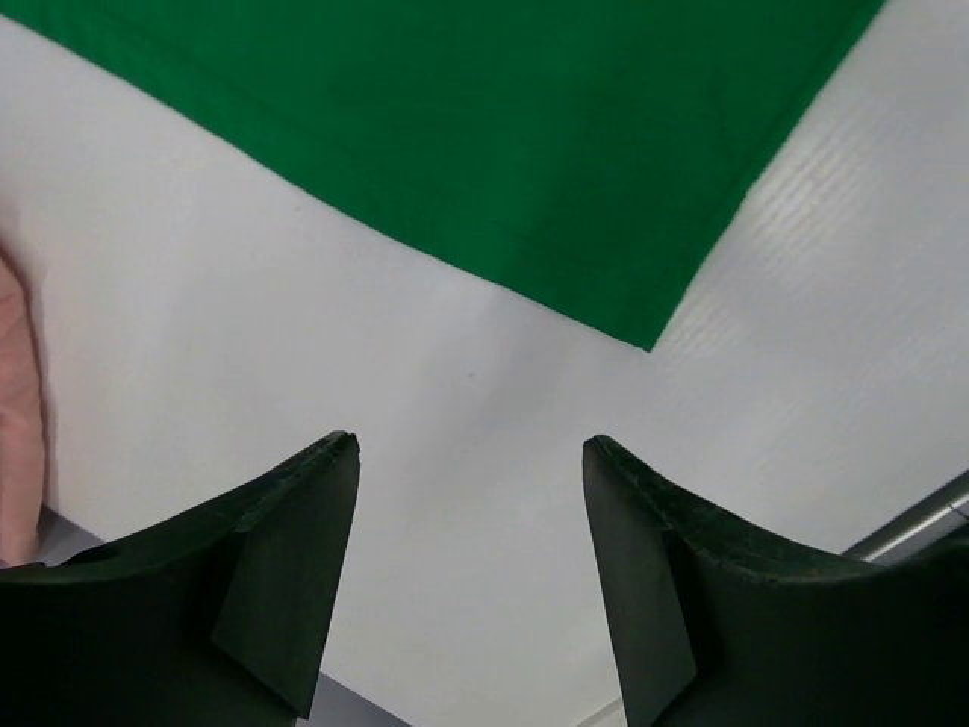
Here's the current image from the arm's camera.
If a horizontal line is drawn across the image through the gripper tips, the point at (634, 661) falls below it.
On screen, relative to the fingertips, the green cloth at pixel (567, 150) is higher.
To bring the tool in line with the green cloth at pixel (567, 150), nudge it right.
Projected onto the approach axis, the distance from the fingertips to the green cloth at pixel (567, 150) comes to 9 cm.
